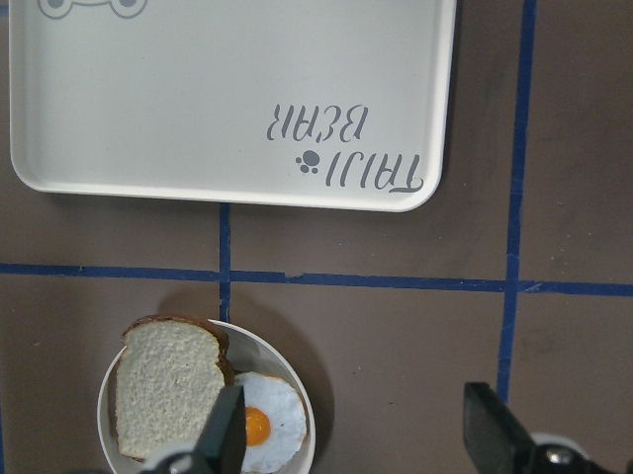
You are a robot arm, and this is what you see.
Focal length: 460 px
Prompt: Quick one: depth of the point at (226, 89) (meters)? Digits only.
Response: 0.390

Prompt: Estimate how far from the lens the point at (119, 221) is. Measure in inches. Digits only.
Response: 16.4

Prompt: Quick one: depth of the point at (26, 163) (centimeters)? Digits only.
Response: 41.7

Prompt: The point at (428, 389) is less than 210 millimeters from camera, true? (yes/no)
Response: No.

